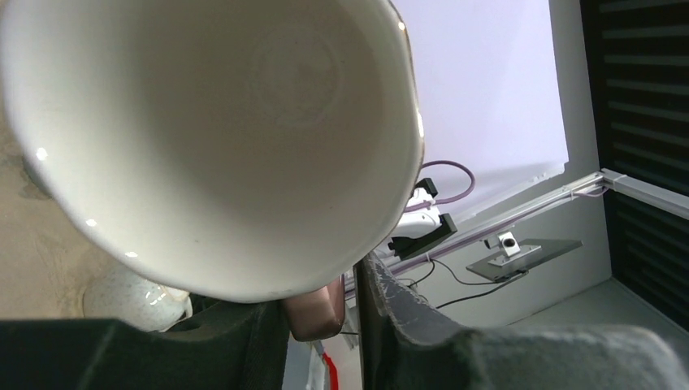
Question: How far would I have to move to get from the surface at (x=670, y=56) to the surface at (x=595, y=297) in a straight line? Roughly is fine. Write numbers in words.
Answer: two hundred nine centimetres

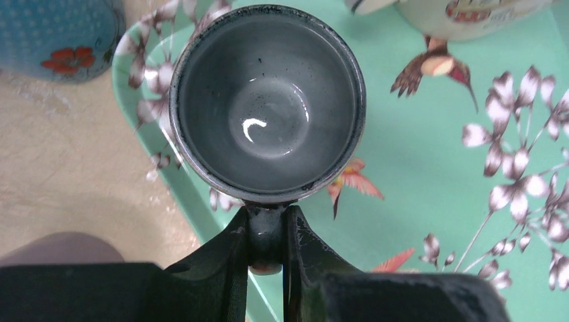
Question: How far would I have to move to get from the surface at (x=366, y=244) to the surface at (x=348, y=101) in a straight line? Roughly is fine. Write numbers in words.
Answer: fourteen centimetres

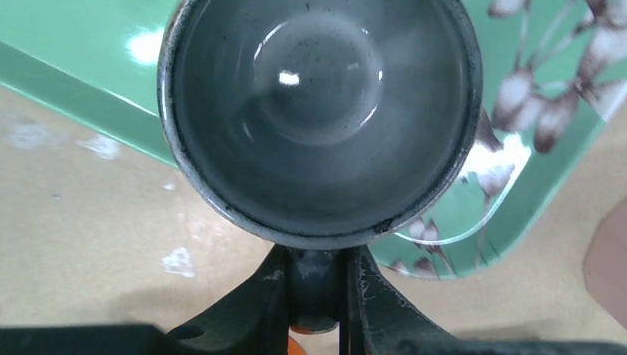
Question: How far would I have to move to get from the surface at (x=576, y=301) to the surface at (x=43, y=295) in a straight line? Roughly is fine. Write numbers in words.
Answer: twenty-nine centimetres

